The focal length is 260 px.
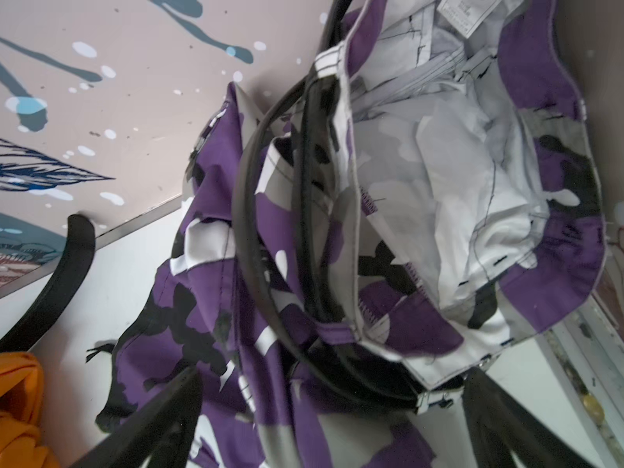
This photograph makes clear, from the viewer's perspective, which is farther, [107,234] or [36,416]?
[107,234]

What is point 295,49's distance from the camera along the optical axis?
0.276 meters

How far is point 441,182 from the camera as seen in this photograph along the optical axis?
20.9 centimetres

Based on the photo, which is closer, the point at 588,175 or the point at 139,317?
the point at 588,175

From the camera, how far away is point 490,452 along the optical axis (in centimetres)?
7.7

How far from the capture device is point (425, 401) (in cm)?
16.0

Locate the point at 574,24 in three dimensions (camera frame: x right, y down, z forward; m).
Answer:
(0.154, -0.114, 0.140)

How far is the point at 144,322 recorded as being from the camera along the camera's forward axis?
0.319 meters

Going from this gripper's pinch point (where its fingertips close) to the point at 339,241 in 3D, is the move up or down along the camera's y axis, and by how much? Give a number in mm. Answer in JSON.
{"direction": "up", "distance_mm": 46}

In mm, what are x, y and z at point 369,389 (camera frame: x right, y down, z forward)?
(35, 86, 155)

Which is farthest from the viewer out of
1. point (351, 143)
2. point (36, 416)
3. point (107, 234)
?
point (107, 234)

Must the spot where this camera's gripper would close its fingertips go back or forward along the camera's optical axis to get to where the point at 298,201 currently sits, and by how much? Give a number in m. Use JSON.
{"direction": "forward", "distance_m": 0.044}

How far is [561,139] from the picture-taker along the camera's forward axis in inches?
6.57

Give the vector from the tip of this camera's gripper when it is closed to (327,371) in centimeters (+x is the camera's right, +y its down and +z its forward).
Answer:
(0.1, 2.1, 5.0)

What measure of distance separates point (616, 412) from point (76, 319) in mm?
565

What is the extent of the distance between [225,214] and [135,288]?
205 mm

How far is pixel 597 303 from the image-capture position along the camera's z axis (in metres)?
0.210

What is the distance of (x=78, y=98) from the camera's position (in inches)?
10.86

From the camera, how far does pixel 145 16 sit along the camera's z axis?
0.761 feet

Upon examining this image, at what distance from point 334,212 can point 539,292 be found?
154 millimetres

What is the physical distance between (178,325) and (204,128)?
0.197m

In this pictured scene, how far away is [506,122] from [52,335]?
581mm

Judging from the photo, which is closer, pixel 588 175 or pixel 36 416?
pixel 588 175

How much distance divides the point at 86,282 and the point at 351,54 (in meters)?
0.441

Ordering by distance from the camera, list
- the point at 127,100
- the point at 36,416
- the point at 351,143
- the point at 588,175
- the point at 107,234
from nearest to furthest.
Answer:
the point at 351,143 → the point at 588,175 → the point at 127,100 → the point at 36,416 → the point at 107,234

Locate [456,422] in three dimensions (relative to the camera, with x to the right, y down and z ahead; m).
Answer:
(0.109, 0.132, 0.190)

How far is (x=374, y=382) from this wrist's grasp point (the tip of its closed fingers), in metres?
0.070
